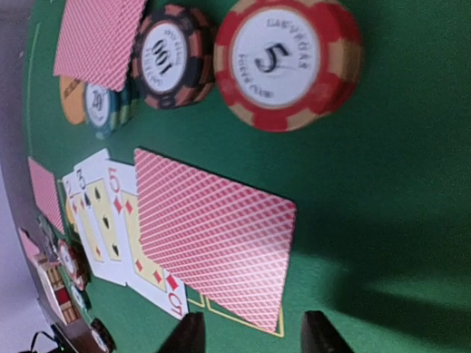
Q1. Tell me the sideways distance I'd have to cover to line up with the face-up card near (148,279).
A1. Left: 62 mm

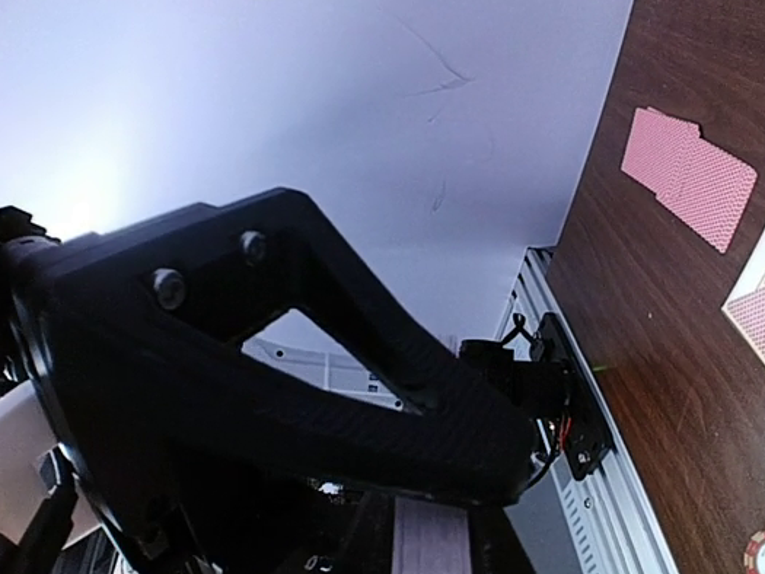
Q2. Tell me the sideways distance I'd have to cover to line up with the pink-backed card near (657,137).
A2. Right: 206 mm

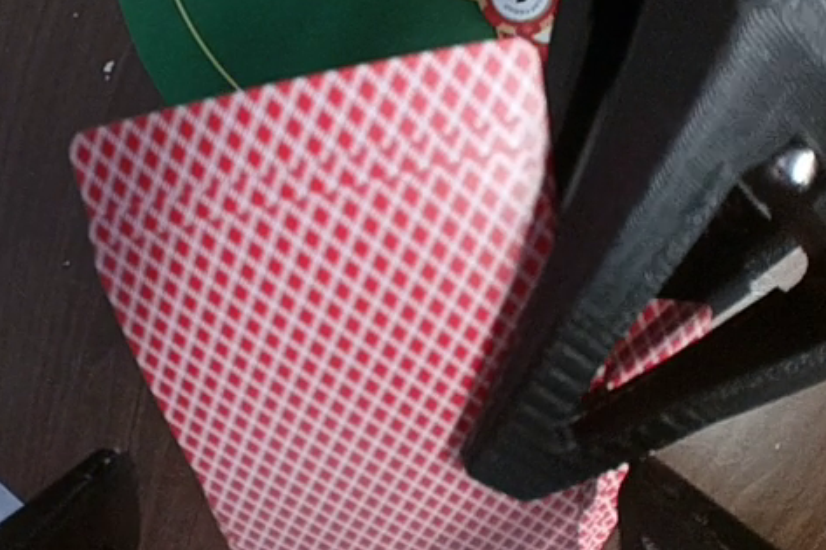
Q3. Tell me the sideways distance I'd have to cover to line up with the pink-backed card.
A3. Left: 7 mm

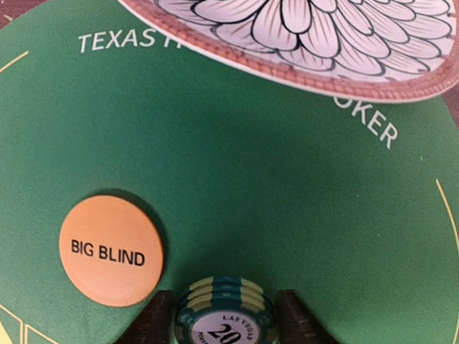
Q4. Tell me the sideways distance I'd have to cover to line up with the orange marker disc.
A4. Left: 48 mm

